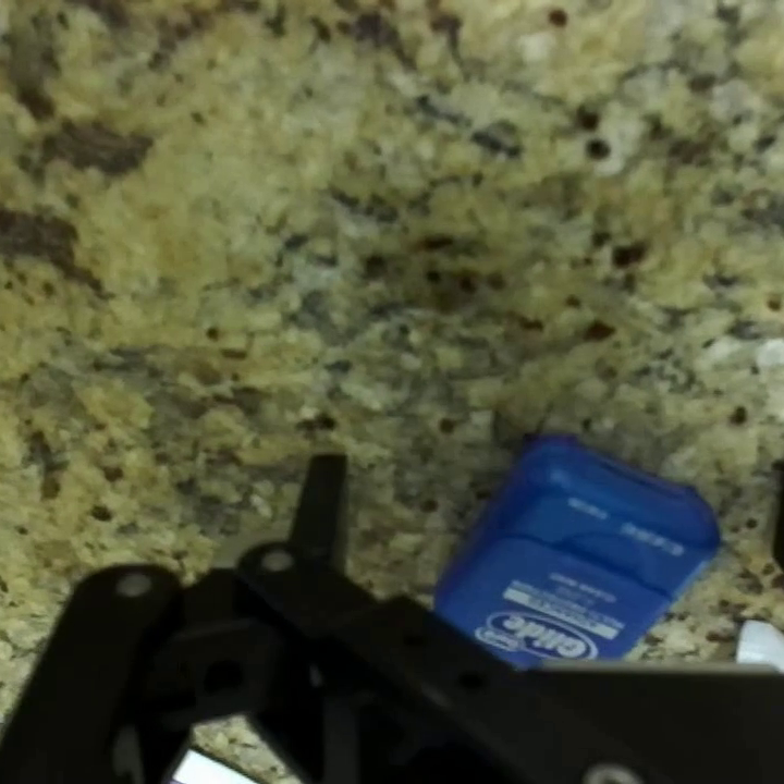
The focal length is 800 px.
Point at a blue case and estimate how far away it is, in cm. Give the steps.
Location: (587, 550)
Edge pixels: (488, 501), (661, 617)
Span in pixels = sqrt((661 - 488)^2 + (617 - 501)^2) = 208 px
Actual span ≈ 4.0 cm
Depth = focal length * actual span / span in pixels = 800 * 4.0 / 208 = 15.4 cm
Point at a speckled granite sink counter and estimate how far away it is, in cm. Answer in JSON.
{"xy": [161, 272], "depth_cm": 14.3}
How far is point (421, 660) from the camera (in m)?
0.09
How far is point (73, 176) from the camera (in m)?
0.14
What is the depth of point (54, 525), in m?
0.18
